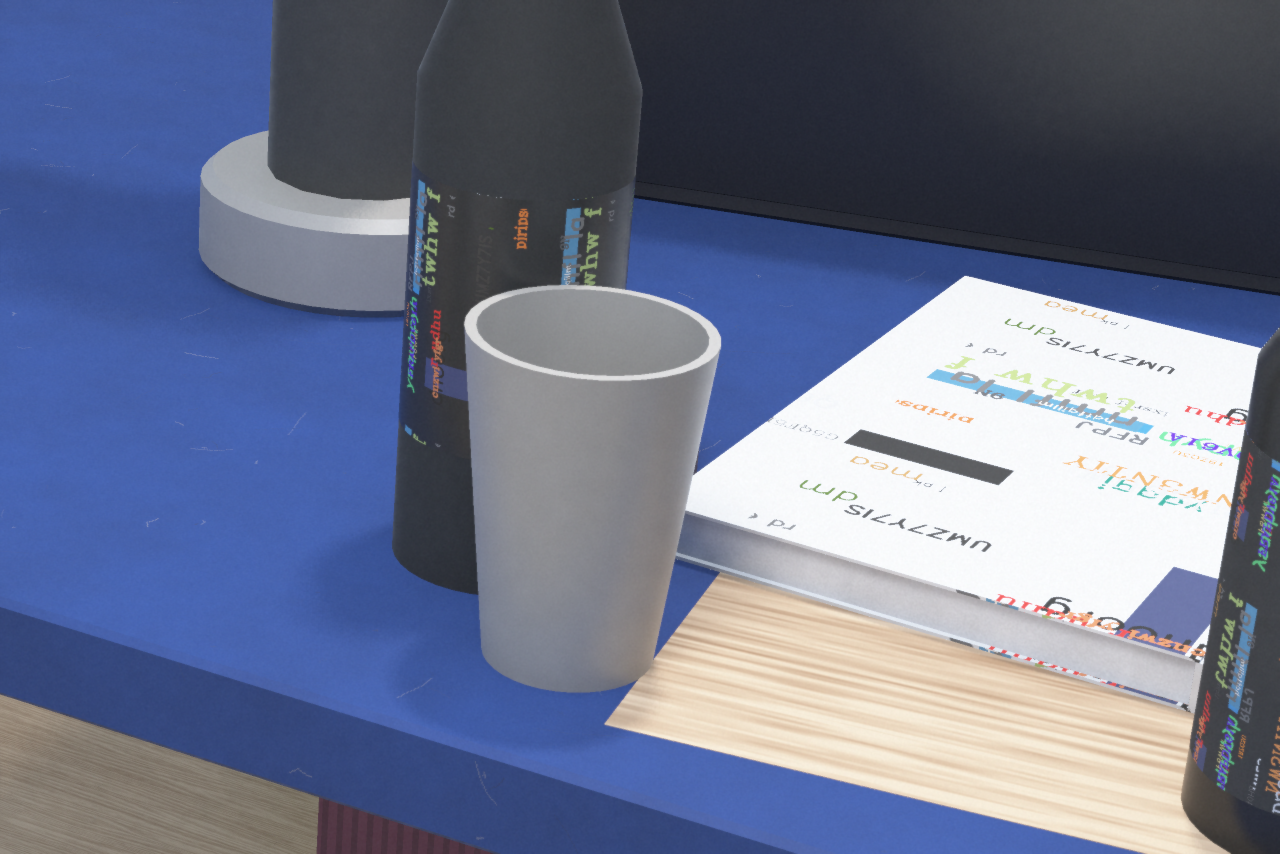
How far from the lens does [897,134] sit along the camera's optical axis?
1090 mm

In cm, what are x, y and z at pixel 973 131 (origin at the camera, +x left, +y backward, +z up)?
(-12.2, -108.2, 10.8)

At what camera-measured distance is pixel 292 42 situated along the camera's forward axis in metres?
0.991

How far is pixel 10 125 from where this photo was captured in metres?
1.155

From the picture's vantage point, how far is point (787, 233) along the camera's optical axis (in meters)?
1.112

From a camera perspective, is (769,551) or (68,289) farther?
(68,289)

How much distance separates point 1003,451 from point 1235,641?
0.198 metres

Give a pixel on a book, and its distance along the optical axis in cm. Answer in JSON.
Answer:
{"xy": [1002, 486], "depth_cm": 87.1}

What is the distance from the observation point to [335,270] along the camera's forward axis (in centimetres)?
98.7

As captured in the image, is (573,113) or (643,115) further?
(643,115)

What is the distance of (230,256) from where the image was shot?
3.291 feet

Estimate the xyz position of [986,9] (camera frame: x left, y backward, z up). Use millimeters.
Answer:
(-123, -1052, 148)

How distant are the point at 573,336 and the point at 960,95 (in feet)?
1.104

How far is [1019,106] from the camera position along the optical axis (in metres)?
1.072

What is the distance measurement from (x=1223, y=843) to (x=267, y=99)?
620 millimetres

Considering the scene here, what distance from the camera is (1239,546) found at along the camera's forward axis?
0.701 meters

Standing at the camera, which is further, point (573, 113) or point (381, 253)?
point (381, 253)

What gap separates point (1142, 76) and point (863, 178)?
11.3 cm
